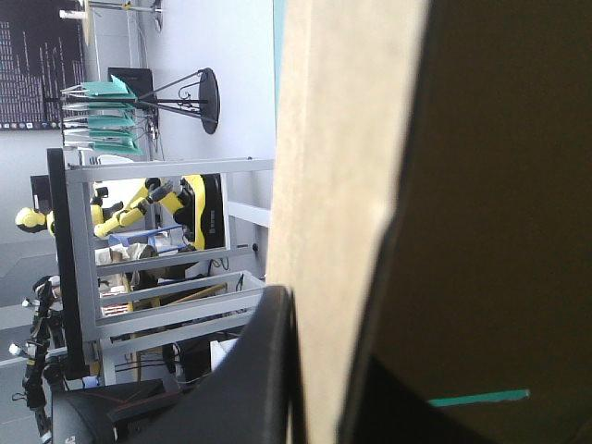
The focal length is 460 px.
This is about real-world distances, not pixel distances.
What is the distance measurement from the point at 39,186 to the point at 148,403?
3654 mm

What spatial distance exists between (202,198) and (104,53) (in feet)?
8.846

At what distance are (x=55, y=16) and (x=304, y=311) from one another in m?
5.701

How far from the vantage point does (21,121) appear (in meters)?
4.691

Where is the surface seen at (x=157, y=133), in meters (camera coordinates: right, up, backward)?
(-1.529, 0.746, -5.204)

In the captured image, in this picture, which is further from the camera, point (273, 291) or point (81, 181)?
point (81, 181)

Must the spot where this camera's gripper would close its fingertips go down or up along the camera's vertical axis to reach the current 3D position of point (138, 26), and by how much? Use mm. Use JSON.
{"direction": "up", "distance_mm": 2061}

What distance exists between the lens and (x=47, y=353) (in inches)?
79.69

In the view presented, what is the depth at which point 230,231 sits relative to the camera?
11.560 feet

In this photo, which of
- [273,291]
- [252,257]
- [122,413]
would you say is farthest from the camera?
[252,257]

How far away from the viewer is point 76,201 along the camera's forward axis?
6.077 ft

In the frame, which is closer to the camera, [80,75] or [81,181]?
[81,181]

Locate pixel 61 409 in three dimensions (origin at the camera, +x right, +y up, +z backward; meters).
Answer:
(-0.833, -0.759, -1.667)

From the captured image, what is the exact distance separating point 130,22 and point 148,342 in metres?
4.365

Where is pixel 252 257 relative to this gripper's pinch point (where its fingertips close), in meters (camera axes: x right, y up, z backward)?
(-0.302, -0.401, -3.261)

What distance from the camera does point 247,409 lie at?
0.066m

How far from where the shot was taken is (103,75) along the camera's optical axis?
16.917 feet

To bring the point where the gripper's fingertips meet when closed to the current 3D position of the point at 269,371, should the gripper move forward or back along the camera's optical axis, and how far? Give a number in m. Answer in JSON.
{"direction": "back", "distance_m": 0.043}

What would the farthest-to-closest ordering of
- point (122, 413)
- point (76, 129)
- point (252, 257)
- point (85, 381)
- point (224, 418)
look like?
point (76, 129) → point (252, 257) → point (85, 381) → point (122, 413) → point (224, 418)

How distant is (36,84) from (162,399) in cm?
431.2

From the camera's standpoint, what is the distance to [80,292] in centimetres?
187.5

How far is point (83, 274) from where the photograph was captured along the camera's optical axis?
1.874 m

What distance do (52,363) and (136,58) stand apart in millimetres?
4189

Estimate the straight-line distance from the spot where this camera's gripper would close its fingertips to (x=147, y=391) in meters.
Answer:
1.837

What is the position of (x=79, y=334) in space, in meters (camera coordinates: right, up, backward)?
(-0.841, -0.533, -1.819)

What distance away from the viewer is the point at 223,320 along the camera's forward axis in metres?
2.383

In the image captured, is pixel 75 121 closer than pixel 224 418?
No
